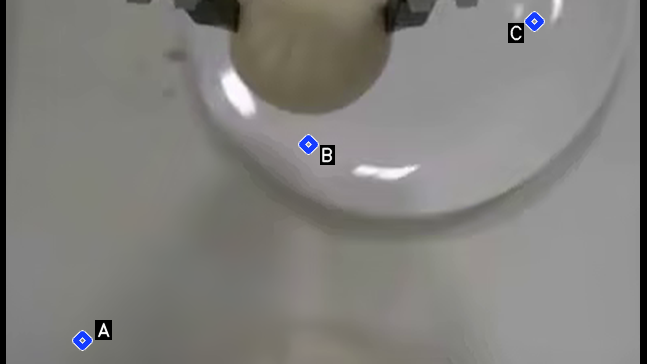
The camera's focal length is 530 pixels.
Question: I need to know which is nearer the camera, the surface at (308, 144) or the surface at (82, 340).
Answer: surface at (308, 144)

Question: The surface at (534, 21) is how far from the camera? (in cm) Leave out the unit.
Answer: 36.1

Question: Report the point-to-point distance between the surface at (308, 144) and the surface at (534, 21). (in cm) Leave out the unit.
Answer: 18.4

